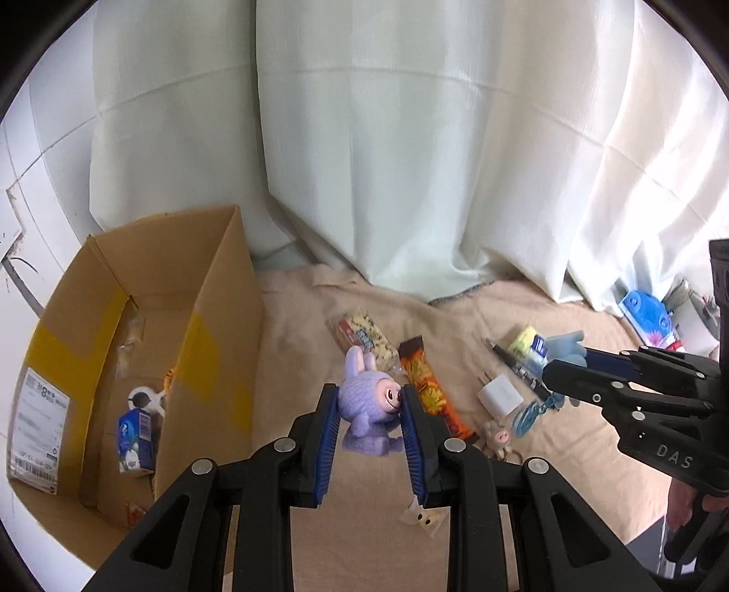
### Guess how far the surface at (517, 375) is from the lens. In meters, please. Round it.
0.33

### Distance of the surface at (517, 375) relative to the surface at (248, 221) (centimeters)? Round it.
39

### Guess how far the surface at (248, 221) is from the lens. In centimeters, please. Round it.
30

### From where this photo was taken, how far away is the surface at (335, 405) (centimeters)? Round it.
11

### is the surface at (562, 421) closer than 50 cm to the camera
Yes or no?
yes

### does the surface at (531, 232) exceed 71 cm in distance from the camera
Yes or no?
no

